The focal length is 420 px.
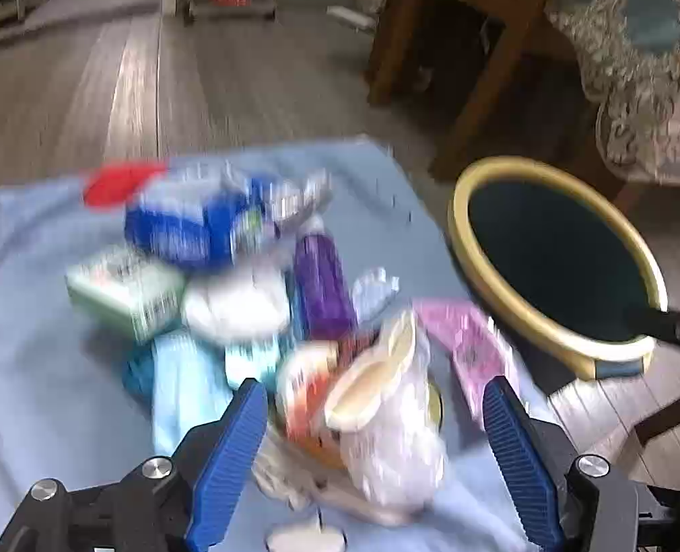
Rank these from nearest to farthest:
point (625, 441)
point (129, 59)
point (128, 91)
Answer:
1. point (625, 441)
2. point (128, 91)
3. point (129, 59)

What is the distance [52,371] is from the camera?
0.757 ft

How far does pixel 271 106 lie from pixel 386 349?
86.0 centimetres

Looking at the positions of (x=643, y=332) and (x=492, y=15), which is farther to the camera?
(x=492, y=15)

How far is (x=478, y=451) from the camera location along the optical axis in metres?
0.248

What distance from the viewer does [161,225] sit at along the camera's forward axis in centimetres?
24.2

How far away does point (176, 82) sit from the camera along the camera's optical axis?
3.097 feet

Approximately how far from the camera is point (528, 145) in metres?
1.044

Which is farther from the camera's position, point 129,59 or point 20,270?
point 129,59

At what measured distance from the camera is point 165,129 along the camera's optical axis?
80.4 centimetres

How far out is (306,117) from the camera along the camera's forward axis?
2.970 feet

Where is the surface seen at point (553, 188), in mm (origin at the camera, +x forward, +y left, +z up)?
(441, -253, 107)

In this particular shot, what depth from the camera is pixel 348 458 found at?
0.191 m

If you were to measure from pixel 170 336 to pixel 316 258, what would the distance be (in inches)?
4.80

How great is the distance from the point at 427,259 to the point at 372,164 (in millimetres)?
129

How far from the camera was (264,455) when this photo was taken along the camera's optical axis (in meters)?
0.231

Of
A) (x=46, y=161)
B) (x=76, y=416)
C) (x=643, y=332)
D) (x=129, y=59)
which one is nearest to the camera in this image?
(x=643, y=332)

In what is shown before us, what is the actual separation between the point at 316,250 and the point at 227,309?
3.85 inches

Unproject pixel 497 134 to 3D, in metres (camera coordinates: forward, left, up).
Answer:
(1.040, -0.428, 0.396)

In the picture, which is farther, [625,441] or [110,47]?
[110,47]

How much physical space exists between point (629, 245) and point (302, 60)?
104.2 centimetres

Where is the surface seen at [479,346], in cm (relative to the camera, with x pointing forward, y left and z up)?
(26.9, -9.4, -4.8)

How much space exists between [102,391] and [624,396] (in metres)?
0.740
